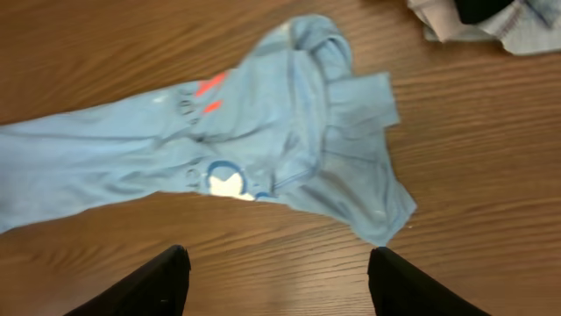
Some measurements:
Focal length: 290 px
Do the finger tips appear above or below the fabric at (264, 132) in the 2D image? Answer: below
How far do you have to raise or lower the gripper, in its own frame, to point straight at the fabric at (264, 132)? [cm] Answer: 4.5 down
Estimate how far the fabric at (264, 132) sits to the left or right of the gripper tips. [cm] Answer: 1.8 left
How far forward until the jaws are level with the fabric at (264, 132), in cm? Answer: 25.0
